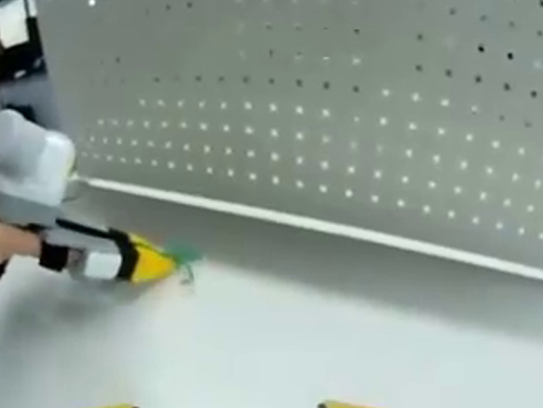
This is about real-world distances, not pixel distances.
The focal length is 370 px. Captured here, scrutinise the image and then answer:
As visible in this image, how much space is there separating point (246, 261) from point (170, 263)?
7.2cm

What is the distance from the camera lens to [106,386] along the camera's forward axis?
22.3cm

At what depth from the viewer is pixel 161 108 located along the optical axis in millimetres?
381

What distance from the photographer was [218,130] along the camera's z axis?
14.61 inches

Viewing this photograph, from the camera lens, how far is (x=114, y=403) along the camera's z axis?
0.212 meters

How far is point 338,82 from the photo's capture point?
30.2 centimetres

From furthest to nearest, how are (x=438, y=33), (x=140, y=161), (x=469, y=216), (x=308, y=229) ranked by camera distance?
(x=140, y=161) → (x=308, y=229) → (x=469, y=216) → (x=438, y=33)

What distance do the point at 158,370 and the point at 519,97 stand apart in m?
0.358

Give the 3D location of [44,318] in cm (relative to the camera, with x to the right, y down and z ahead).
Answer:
(-20.6, 10.3, 27.6)

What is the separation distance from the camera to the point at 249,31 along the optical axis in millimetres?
304

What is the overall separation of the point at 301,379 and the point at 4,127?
0.874 feet

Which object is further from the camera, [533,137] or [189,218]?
[189,218]

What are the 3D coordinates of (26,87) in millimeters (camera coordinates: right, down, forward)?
(-1744, -906, 2148)

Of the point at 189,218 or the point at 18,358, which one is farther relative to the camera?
the point at 189,218

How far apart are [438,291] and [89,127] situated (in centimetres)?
45.3

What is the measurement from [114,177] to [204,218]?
0.158 meters

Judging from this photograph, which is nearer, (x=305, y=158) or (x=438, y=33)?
(x=438, y=33)

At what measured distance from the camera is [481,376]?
22.4cm

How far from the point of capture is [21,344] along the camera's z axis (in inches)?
9.75

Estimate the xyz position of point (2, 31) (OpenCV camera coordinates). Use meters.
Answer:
(-3.775, -2.656, 3.841)

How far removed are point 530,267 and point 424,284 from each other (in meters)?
0.129

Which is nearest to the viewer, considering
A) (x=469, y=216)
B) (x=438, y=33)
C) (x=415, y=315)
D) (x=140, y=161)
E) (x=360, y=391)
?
(x=360, y=391)

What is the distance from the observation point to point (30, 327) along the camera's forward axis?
26.5 centimetres
